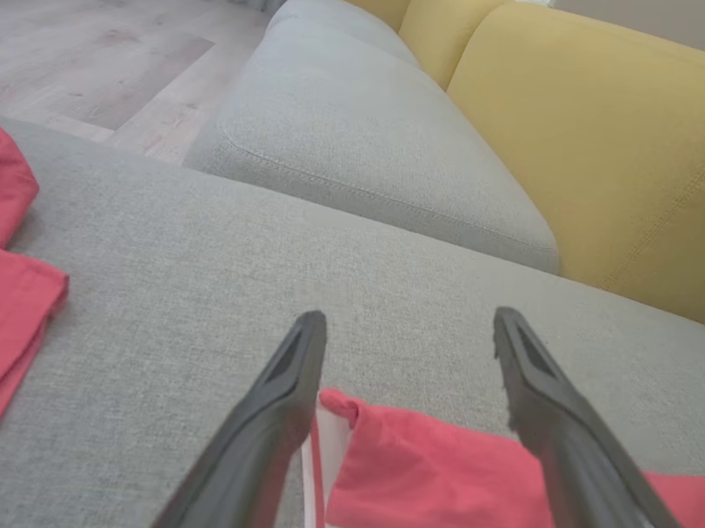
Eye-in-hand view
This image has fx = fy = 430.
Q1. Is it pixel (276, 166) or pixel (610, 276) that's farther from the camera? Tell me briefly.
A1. Between pixel (276, 166) and pixel (610, 276), the one lying at greater depth is pixel (610, 276).

